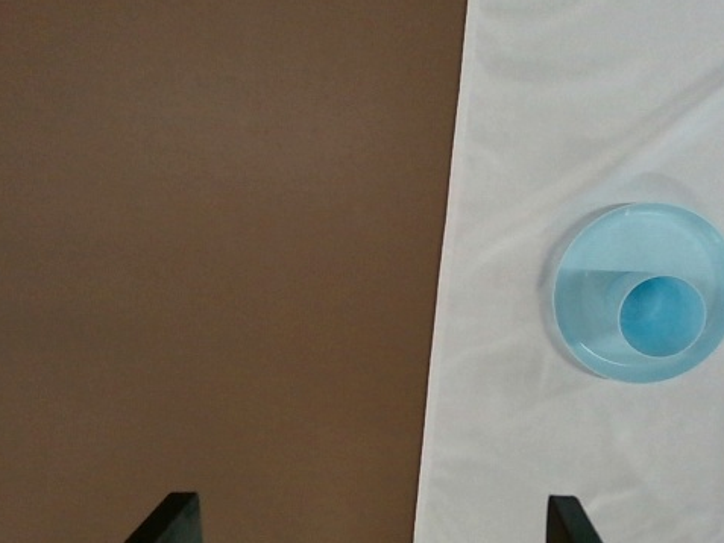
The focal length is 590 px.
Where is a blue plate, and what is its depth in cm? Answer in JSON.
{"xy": [636, 238], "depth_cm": 59.0}
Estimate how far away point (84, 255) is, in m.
0.629
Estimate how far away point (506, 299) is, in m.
0.612
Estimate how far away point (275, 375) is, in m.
0.645
